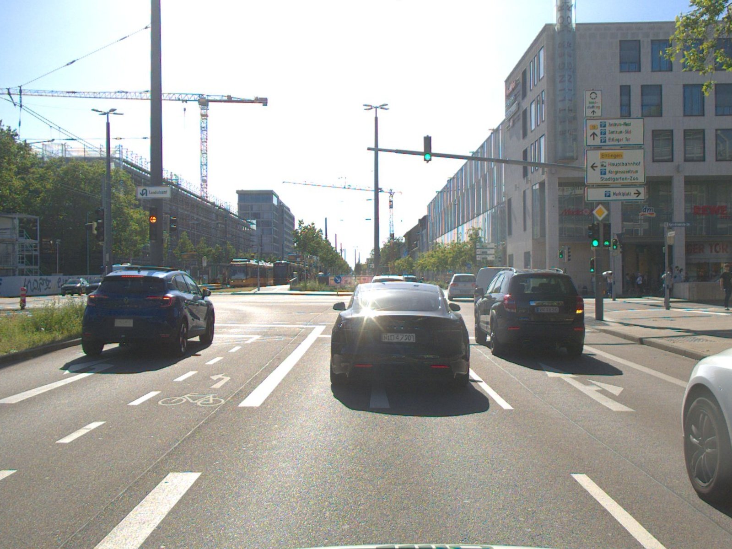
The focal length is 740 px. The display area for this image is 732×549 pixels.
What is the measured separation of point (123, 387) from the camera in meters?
10.1

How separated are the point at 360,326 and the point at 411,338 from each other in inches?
27.5

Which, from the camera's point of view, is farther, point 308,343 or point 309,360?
point 308,343

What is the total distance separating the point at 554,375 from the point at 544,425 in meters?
4.22

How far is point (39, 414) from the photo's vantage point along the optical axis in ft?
27.0

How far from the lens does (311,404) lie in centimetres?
895

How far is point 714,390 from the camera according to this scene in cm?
529

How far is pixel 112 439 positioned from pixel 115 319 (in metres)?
6.59

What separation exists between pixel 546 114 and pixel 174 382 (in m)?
54.1

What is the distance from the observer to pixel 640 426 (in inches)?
305

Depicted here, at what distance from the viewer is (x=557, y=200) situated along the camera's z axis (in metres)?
59.7

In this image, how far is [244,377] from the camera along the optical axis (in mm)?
11291

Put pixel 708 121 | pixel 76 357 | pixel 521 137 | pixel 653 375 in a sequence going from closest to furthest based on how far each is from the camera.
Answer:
pixel 653 375 < pixel 76 357 < pixel 708 121 < pixel 521 137

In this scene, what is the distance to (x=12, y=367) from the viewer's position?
12.1 metres

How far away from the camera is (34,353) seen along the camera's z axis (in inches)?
533

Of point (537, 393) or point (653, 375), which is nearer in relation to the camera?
point (537, 393)

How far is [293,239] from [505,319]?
53999 millimetres

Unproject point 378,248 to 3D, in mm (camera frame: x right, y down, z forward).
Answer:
(1034, -2054, 61106)

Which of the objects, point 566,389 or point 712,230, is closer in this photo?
point 566,389

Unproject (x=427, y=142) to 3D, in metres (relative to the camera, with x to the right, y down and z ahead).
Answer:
(2.15, -4.33, 25.43)

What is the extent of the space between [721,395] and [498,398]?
4.38 metres

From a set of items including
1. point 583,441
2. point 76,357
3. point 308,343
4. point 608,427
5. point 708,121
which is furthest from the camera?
point 708,121

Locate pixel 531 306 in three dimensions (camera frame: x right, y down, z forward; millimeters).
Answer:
(3151, 574, 13970)
